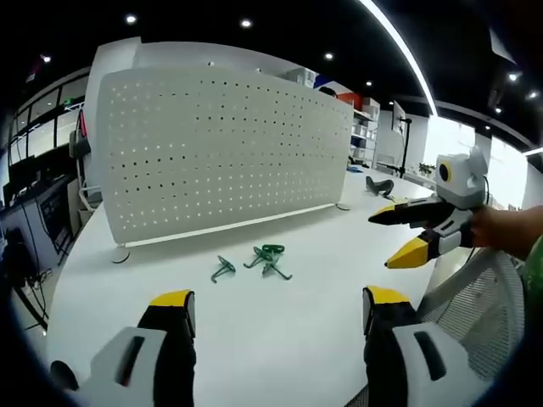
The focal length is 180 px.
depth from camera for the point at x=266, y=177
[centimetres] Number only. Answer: 43.6
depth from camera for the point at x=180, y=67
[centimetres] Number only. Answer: 22.5
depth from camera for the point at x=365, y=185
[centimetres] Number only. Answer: 101.1
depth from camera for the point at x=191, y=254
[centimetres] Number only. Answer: 31.8
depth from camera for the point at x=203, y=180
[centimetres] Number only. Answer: 35.0
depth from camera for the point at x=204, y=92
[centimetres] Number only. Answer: 27.7
